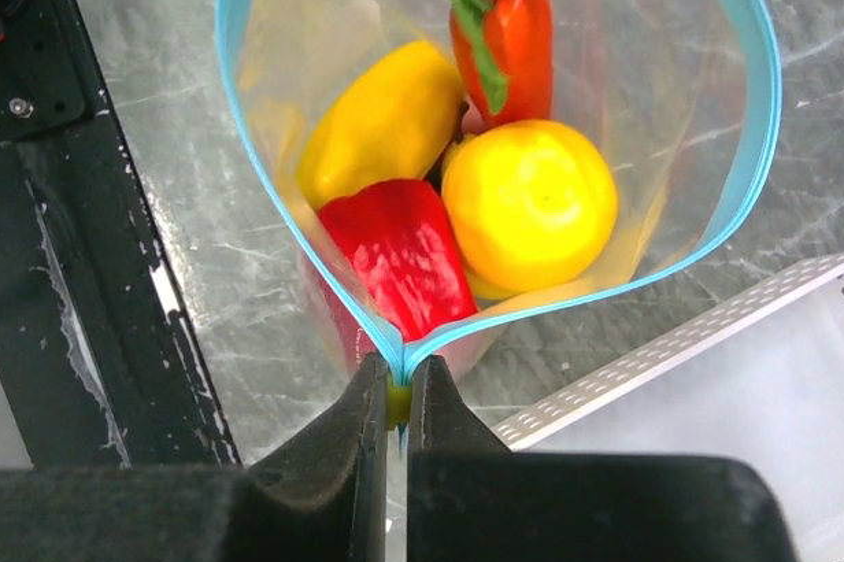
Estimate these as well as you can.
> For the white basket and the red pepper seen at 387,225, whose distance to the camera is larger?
the white basket
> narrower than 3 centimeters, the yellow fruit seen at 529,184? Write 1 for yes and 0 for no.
0
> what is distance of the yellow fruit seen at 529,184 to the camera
23.8 centimeters
